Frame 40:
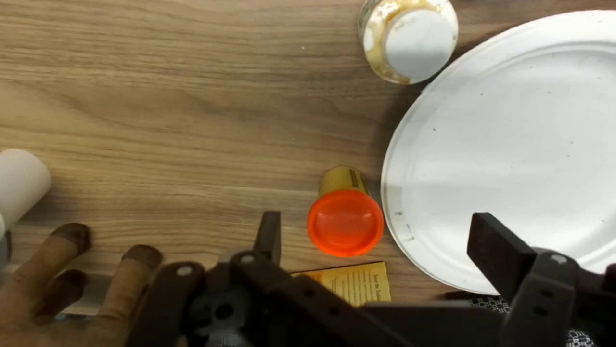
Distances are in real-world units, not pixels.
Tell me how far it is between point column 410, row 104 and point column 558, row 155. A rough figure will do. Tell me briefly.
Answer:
The distance is about 11 cm.
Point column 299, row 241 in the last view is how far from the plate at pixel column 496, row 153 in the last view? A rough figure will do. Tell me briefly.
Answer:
Approximately 17 cm.
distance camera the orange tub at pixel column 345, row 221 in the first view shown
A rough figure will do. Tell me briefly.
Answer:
Somewhere near 23 cm.
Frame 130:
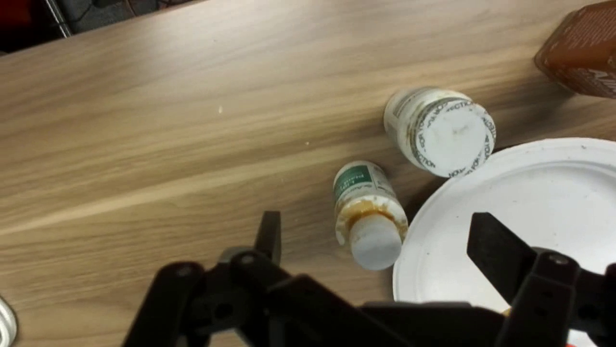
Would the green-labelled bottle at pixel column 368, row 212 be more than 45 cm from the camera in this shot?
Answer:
No.
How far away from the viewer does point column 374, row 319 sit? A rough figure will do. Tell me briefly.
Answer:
The depth is 9 cm.
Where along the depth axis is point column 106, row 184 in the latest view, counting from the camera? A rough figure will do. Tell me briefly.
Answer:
Looks like 28 cm.
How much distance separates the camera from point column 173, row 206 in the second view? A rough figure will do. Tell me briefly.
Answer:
29 cm, roughly.
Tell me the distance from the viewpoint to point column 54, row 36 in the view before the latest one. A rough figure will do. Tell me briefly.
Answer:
I'd say 25 cm.
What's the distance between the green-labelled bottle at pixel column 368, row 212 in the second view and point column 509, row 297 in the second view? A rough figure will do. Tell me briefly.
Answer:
About 8 cm, straight-line.
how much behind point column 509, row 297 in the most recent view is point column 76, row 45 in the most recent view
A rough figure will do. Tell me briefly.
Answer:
I'd say 12 cm.
